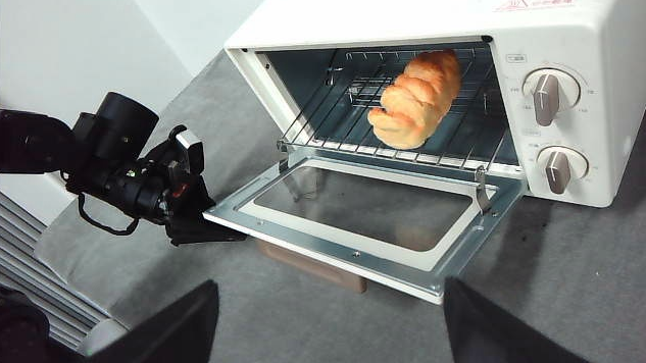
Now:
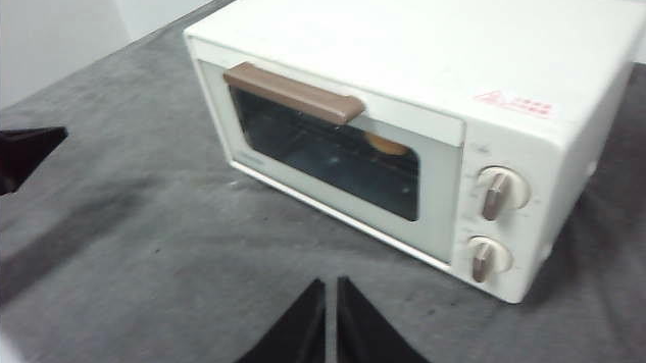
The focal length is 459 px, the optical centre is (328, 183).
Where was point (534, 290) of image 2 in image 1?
[624, 188]
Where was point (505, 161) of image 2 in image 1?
[544, 61]
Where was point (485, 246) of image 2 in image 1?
[554, 155]
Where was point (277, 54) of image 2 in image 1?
[305, 37]
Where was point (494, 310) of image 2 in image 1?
[588, 220]
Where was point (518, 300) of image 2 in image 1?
[609, 201]
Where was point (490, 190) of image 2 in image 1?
[535, 93]
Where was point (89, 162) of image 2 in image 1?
hidden
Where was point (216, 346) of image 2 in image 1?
[327, 315]
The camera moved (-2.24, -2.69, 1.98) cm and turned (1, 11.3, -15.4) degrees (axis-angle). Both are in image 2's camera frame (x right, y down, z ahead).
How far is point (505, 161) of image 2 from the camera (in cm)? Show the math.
In image 1: (544, 61)
Lens distortion: small
Without the rotation = (544, 61) rotated by (-1, -11.3, 15.4) degrees = (463, 123)
Disparity in x = 463 − 505 = -42 px
Pixels from centre = 463 − 328 = 135 px
Depth = (focal length × move right − pixels from centre × move ahead) ÷ disparity = (459 × (-2.24) − 135 × 1.98) ÷ (-42) = (-1028.16 − 267.3) ÷ (-42) = -1295.46 ÷ (-42) = 30.8 cm
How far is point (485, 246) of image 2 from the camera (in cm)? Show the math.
In image 1: (554, 155)
Lens distortion: small
Without the rotation = (554, 155) rotated by (-1, -11.3, 15.4) degrees = (450, 210)
Disparity in y = 210 − 246 = -36 px
Pixels from centre = 210 − 183 = 27 px
Depth = (focal length × move down − pixels from centre × move ahead) ÷ disparity = (459 × (-2.69) − 27 × 1.98) ÷ (-36) = (-1234.71 − 53.46) ÷ (-36) = -1288.17 ÷ (-36) = 35.8 cm
